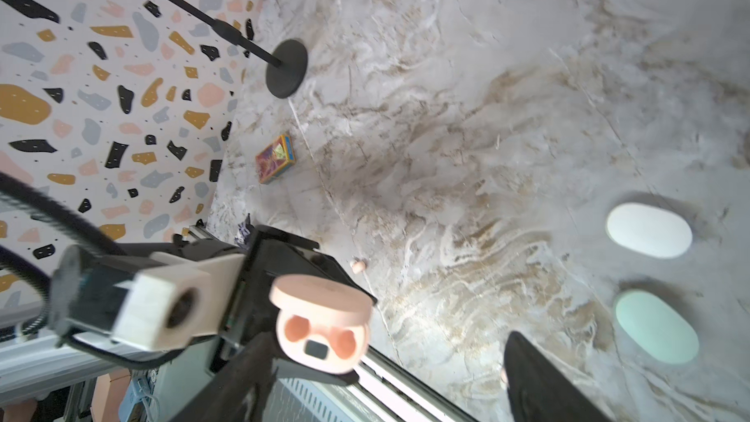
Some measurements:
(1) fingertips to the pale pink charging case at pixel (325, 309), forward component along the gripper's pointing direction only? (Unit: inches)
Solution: 1.6
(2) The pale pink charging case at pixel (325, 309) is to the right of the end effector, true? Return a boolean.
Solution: False
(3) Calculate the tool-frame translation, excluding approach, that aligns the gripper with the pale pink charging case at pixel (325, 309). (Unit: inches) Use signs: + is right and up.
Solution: (-1.3, -1.2)
